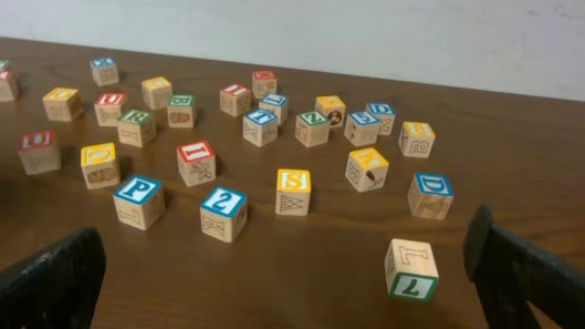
Prompt: If the cube at (409, 263) is going to bump into the yellow block at (100, 153) by moving sideways, it has to move which way in the picture, right or left?
Response: left

Prompt: After a horizontal flip of the picture, would the yellow block at (100, 153) sit further to the right or left than the cube at (409, 263)?
Response: right

Prompt: If the photo were rotated 90 degrees clockwise, which would be further right: the cube at (409, 263) or the yellow block at (100, 153)?
Response: the yellow block

Prompt: In a top-to-bottom list of what's in the photo, would the cube at (409, 263) be placed after the yellow block at (100, 153)?
Response: yes

